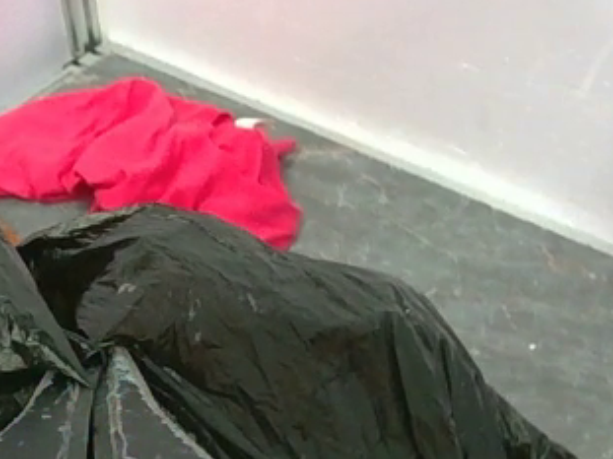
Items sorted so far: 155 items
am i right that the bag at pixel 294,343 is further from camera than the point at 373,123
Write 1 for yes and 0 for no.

0

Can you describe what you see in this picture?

A crumpled black plastic bag lies near a bright pinkish-red cloth on a scuffed dark grey surface, with a pale wall or panel behind them.

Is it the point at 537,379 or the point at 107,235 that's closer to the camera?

point at 107,235

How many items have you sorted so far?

155 items

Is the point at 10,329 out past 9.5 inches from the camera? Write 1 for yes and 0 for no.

0

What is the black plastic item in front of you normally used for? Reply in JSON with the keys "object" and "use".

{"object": "black plastic bag", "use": "holding rubbish or carrying things"}

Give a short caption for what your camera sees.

Black plastic and red cloth

